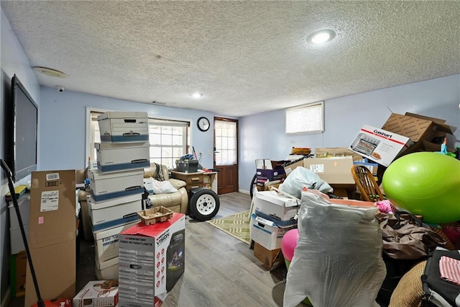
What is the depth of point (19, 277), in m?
1.550
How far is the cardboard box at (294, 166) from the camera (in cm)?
332.9
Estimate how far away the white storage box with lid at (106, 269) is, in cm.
177.5
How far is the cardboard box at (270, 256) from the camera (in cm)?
196.7
